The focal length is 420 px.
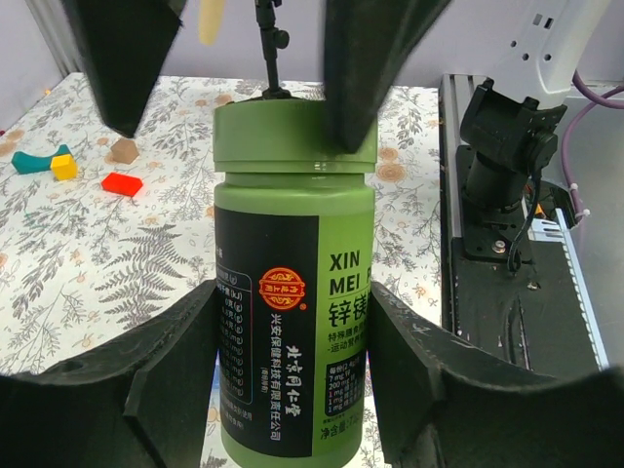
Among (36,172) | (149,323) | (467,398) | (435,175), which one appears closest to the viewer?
(467,398)

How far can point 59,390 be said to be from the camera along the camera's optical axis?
47mm

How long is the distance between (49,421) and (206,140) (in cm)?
63.0

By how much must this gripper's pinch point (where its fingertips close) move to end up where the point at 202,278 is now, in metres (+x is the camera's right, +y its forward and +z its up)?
(-0.116, 0.317, -0.029)

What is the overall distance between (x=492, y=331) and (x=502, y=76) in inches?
9.60

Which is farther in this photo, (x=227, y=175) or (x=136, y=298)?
(x=136, y=298)

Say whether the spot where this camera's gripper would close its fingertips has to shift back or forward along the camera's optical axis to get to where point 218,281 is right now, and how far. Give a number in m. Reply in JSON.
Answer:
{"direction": "back", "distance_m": 0.024}

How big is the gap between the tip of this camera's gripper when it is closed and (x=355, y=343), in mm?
34

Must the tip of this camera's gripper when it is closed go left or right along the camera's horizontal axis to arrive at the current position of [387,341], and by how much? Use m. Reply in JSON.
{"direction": "right", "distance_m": 0.027}

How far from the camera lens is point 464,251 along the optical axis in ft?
1.533

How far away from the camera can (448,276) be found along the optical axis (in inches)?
18.00

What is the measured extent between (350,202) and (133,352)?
0.207ft

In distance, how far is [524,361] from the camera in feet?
1.263

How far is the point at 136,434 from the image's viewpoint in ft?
0.227

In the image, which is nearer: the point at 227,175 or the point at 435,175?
the point at 227,175

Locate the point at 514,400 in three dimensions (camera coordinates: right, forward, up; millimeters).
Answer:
(23, 48, -19)

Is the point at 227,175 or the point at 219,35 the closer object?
the point at 227,175

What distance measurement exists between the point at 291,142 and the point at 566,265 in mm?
449

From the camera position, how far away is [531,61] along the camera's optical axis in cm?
37.9

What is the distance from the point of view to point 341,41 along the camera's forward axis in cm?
8.9

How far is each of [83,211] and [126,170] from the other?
9.0 centimetres

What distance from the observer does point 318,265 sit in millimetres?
111

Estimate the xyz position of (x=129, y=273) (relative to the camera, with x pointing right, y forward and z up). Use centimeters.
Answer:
(-21.0, 47.3, -4.5)

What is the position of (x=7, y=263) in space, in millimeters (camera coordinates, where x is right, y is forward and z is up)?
(-369, 489, -36)

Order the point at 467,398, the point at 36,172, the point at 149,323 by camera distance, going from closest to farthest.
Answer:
the point at 467,398 → the point at 149,323 → the point at 36,172

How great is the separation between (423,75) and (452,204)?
341 mm

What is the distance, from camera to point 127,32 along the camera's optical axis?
0.141 metres
